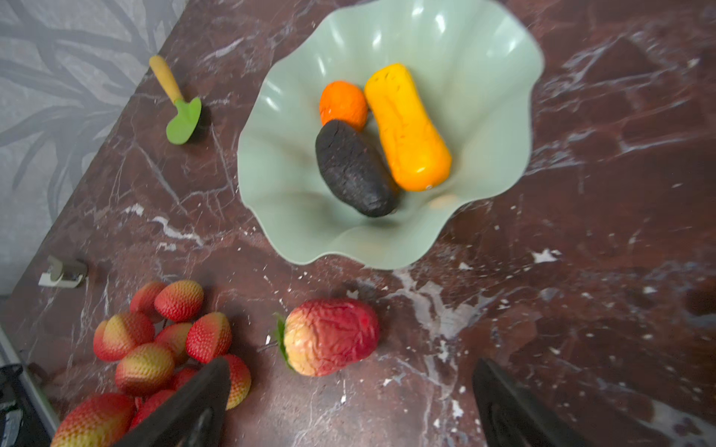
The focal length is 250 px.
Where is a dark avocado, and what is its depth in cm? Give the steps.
Position in the image: (354, 171)
Edges: (318, 134), (393, 210)
Apparent size = √((393 − 318)² + (210 − 134)²) = 107 px
Physical size ≈ 8.7 cm
Depth = focal length × physical size ÷ apparent size = 250 × 8.7 ÷ 107 = 20.3 cm
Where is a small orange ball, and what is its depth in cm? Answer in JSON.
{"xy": [344, 104], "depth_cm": 22.6}
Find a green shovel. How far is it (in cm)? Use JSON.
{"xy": [182, 124], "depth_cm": 39.1}
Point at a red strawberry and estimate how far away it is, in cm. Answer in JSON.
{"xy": [95, 425], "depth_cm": 14.8}
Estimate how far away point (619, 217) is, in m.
0.16
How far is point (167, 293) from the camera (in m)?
0.24
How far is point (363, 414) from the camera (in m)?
0.18
